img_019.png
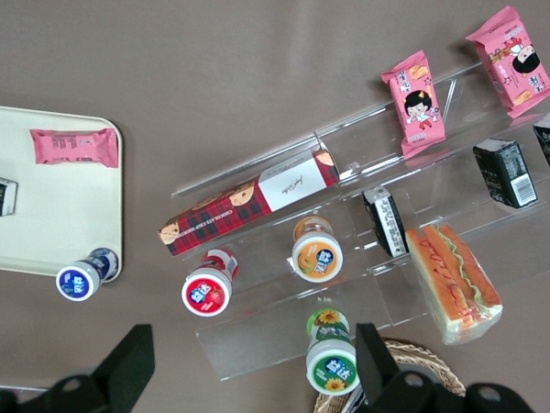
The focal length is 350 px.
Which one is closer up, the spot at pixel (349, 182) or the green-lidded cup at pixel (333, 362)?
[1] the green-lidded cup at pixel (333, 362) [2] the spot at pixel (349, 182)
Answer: [1] the green-lidded cup at pixel (333, 362)
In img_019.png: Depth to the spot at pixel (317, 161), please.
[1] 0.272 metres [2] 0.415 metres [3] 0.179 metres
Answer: [2] 0.415 metres
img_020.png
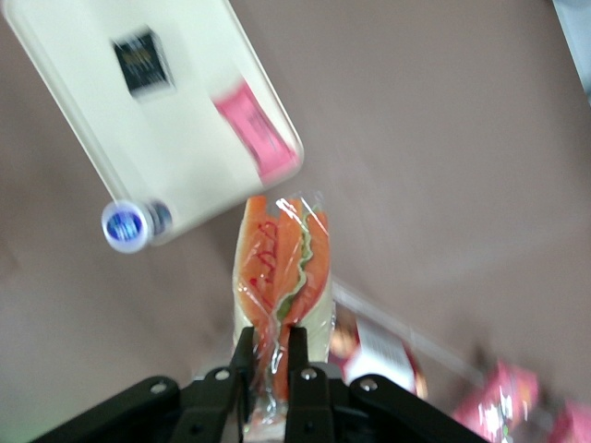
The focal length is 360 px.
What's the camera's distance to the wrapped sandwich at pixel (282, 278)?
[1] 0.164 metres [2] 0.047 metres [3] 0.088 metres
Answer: [1] 0.164 metres
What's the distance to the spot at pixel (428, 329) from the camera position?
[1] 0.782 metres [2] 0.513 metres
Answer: [2] 0.513 metres
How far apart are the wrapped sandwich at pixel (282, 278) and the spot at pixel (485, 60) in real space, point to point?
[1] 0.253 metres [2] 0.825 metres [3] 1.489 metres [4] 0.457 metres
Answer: [4] 0.457 metres
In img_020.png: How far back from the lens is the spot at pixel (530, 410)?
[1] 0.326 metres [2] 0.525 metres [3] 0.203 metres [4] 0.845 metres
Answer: [2] 0.525 metres
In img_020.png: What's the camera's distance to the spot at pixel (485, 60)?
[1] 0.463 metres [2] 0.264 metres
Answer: [1] 0.463 metres
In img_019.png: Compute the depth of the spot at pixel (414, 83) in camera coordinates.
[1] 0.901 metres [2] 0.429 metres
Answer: [2] 0.429 metres
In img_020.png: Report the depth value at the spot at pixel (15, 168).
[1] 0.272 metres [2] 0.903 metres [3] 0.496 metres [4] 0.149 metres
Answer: [3] 0.496 metres
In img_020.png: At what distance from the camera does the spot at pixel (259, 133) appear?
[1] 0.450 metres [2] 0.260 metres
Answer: [1] 0.450 metres
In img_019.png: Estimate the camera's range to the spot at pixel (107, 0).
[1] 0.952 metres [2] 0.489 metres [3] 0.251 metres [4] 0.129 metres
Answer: [2] 0.489 metres
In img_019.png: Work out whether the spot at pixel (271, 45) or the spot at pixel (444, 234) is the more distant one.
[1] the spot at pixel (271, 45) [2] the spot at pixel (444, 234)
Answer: [1] the spot at pixel (271, 45)
